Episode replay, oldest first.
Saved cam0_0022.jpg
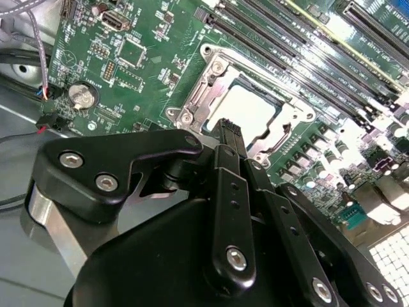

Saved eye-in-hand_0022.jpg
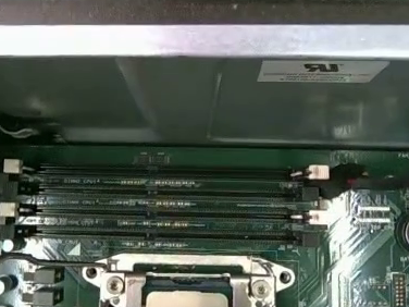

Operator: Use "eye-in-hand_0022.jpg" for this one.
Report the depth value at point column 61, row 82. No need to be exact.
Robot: 5 in, roughly.
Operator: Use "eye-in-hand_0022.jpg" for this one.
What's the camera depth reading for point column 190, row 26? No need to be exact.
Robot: I'd estimate 3 in.
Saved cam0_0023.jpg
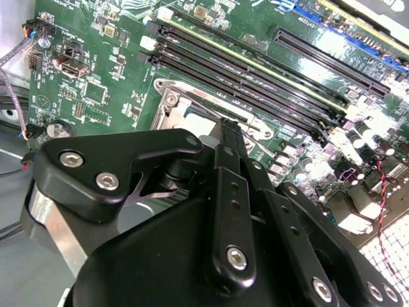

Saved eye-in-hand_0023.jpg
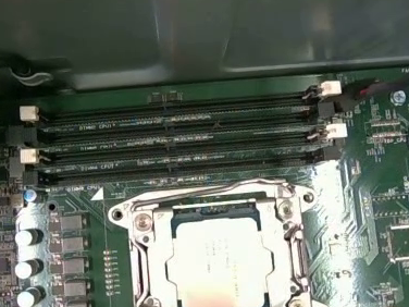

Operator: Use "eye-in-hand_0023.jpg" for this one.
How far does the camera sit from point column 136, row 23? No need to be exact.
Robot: It's about 6 in away.
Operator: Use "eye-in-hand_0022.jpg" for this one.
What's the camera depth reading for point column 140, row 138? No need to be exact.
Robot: 8 in from the camera.
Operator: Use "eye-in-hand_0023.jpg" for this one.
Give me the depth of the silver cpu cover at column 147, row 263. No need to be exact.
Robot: That's 8 in.
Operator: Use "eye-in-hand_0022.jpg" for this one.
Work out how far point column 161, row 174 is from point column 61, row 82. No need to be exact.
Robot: About 3 in.
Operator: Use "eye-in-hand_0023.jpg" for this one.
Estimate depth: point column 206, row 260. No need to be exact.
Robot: 8 in, roughly.
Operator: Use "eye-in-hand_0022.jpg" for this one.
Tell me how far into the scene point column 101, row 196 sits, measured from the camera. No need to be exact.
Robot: It's 8 in away.
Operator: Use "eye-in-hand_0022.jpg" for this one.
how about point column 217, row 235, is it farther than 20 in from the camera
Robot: No.
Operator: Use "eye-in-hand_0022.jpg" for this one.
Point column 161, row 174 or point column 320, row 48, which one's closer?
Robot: The nearer one is point column 320, row 48.
